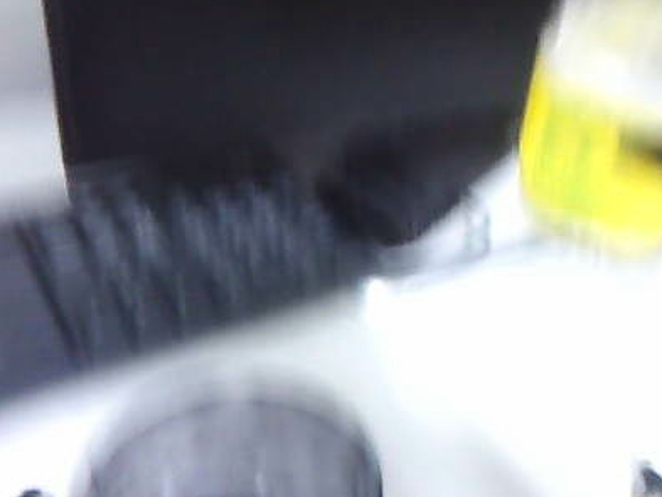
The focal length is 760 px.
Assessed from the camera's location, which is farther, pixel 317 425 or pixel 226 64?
pixel 226 64

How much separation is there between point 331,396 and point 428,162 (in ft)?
0.62

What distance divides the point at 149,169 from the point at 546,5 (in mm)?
226

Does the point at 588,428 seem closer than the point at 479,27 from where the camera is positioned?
Yes

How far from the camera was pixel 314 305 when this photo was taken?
382 mm

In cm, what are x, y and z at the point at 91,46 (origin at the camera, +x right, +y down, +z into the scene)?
(-9.4, -8.0, 31.1)

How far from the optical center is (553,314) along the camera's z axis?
0.42m

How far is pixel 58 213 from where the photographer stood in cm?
42.2

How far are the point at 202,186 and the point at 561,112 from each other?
0.891 feet

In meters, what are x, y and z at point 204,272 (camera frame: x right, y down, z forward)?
(-0.062, 0.011, 0.387)

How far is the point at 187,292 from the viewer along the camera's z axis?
37.3cm

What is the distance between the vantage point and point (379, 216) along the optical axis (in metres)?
0.44

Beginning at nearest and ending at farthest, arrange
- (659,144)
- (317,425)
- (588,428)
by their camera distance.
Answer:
(659,144), (317,425), (588,428)

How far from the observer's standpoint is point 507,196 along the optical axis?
0.52 metres

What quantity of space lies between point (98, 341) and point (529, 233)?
0.27 meters

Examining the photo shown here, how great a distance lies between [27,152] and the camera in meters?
0.42

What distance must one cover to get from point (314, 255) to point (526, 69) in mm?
161

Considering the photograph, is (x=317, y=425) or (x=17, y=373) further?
(x=17, y=373)

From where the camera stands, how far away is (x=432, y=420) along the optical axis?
0.35 meters

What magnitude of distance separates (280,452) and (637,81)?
0.15 m

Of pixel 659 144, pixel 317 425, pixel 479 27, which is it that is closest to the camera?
pixel 659 144

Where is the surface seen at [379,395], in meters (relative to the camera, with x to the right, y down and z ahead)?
(0.023, 0.069, 0.364)

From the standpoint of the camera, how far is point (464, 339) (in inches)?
15.71
